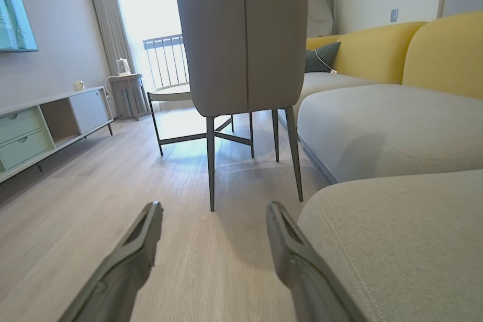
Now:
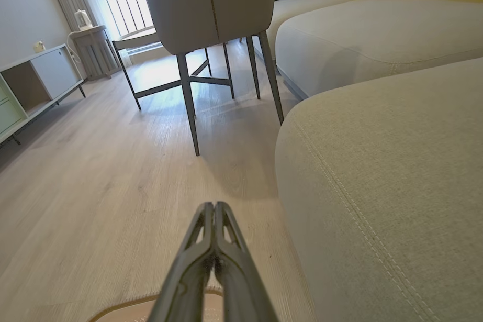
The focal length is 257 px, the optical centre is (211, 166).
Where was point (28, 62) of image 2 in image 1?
[66, 99]
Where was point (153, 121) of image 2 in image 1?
[172, 169]
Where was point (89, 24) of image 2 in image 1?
[127, 72]
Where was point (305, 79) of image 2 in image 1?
[327, 154]
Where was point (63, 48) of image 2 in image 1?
[100, 90]
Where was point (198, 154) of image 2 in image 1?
[212, 210]
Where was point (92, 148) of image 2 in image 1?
[109, 187]
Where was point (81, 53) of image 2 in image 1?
[116, 95]
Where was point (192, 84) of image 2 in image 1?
[215, 139]
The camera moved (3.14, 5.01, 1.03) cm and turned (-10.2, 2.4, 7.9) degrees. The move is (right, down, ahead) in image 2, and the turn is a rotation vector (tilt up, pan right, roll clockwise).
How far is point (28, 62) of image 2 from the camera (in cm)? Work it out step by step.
Same point in image 1: (66, 99)
Lens distortion: small
Corrected for the turn = (66, 99) rotated by (10.2, -2.4, -7.9) degrees = (30, 69)
Disparity in y = 69 - 62 = 7 px, too small to triangulate
Depth by eye ≈ 197.2 cm
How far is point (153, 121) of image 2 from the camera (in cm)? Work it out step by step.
Same point in image 1: (172, 169)
Lens distortion: small
Corrected for the turn = (172, 169) rotated by (10.2, -2.4, -7.9) degrees = (158, 129)
Disparity in y = 129 - 121 = 8 px, too small to triangulate
Depth by eye ≈ 164.8 cm
